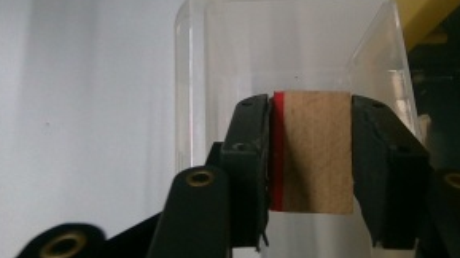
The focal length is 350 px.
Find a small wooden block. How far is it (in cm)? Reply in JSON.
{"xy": [311, 156], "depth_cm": 8.1}
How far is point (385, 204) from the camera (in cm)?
6.9
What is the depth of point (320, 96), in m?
0.08
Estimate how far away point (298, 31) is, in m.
0.15
